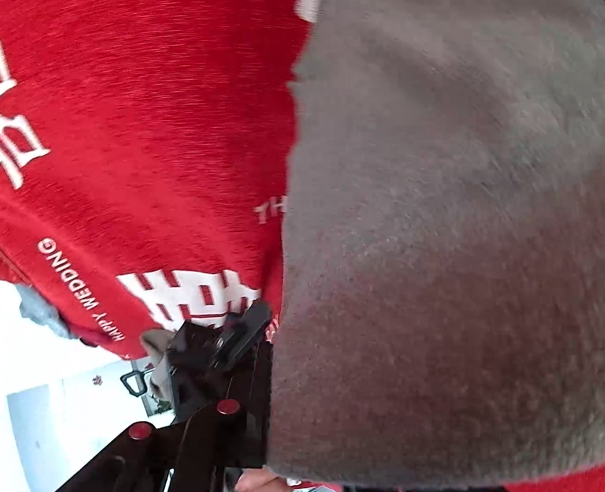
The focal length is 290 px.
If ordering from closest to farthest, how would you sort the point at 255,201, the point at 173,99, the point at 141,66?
the point at 141,66, the point at 173,99, the point at 255,201

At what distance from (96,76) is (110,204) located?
180 mm

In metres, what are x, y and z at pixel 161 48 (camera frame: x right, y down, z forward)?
(-0.102, -0.157, 0.161)

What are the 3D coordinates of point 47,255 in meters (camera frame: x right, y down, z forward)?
(-0.433, 0.001, 0.341)

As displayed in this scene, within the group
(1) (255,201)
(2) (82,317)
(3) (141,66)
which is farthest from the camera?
(2) (82,317)

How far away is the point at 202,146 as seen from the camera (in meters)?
0.252

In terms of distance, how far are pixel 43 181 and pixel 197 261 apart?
0.266 metres

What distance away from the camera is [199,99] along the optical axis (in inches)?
8.34

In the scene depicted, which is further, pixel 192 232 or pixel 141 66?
pixel 192 232

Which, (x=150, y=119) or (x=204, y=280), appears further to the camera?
(x=204, y=280)

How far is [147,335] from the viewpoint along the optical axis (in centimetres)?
67.0

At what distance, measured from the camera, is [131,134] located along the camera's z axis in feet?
0.714

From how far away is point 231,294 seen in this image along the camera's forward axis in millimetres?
513

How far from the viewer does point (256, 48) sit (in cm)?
19.6

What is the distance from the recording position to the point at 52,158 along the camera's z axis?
0.712 ft

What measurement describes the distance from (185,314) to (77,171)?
0.403 meters

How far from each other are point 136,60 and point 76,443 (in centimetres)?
364.1

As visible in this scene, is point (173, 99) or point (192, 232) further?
point (192, 232)

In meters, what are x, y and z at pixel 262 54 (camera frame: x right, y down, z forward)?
(-0.030, -0.166, 0.203)

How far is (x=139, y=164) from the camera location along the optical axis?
0.249m

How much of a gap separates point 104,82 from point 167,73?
59 millimetres

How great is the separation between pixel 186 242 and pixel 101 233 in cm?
13.6

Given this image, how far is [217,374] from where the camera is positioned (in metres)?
0.170
